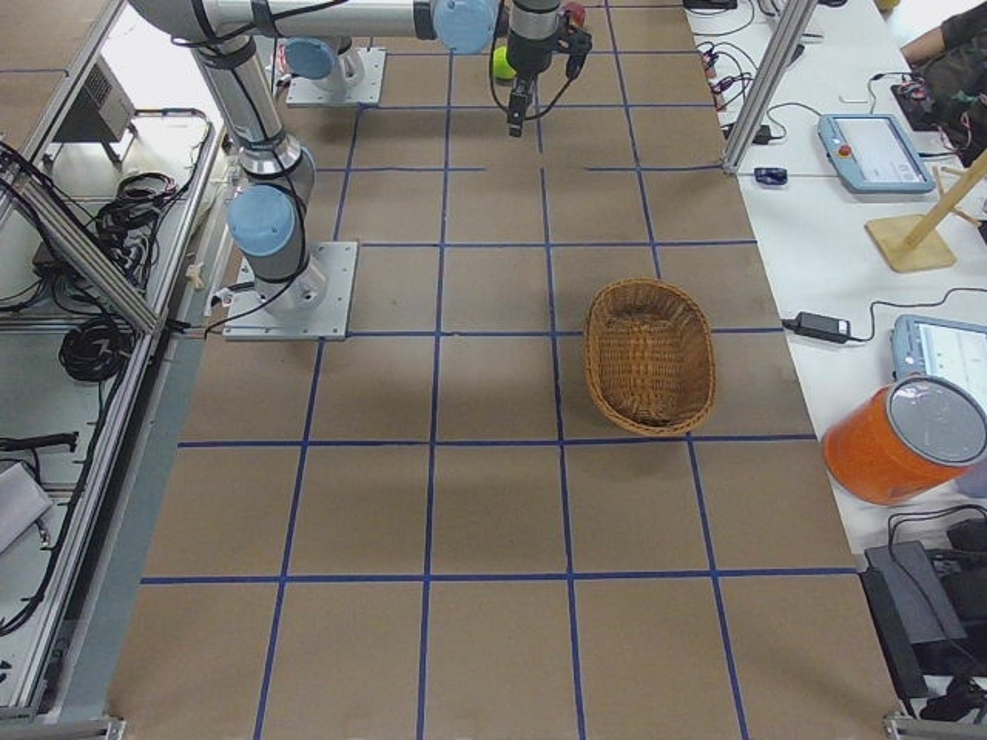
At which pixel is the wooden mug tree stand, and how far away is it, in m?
(910, 244), 1.370 m
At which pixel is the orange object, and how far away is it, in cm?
(909, 438), 91.9 cm
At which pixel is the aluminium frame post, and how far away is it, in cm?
(787, 37), 110.8 cm
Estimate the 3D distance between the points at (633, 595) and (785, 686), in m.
0.252
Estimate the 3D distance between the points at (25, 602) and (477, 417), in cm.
143.0
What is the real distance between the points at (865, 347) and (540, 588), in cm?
90.2
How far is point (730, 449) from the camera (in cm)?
105.2
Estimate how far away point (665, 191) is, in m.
1.384
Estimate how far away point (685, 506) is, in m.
1.002
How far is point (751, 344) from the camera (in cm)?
116.2
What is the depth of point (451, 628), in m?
0.911
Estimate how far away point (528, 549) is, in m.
0.968
